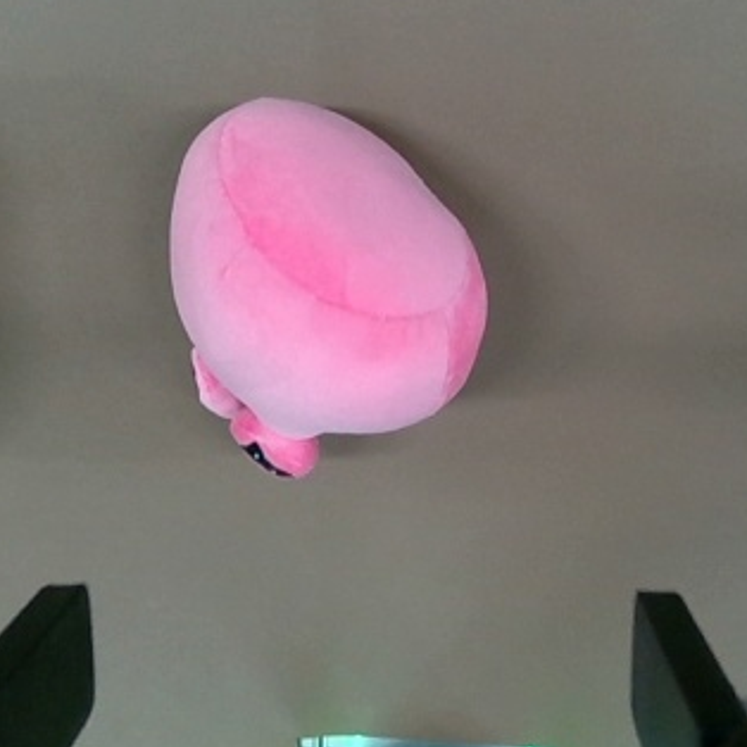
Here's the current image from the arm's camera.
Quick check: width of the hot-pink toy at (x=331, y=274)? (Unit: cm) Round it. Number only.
14
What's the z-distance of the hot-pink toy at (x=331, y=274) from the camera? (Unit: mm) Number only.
424
